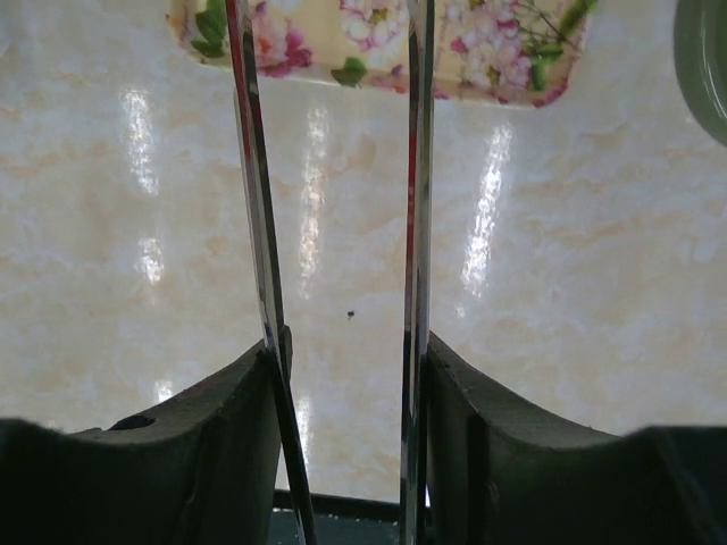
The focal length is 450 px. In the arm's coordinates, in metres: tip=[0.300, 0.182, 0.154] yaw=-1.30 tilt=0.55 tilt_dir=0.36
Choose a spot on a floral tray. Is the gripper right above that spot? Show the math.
Floral tray: pixel (506, 51)
Spot straight below the gripper: (367, 236)
Gap right in the image ≈ 0.073 m
Gap up in the image ≈ 0.105 m
Image right, in the arm's axes = (cos(yaw), sin(yaw)) = (cos(-1.30), sin(-1.30)) = (0.267, -0.964)
Image up, in the arm's axes = (-sin(yaw), cos(yaw)) = (0.964, 0.267)
Move = gap right × image right + gap up × image up = 0.073 × (0.267, -0.964) + 0.105 × (0.964, 0.267) = (0.121, -0.042) m
New position = tip + move = (0.300, 0.182) + (0.121, -0.042) = (0.421, 0.140) m
Distance to move = √(0.121² + (-0.042)²) = 0.128 m
Lined up (within 0.02 m)? 0.128 ≥ 0.02, so no
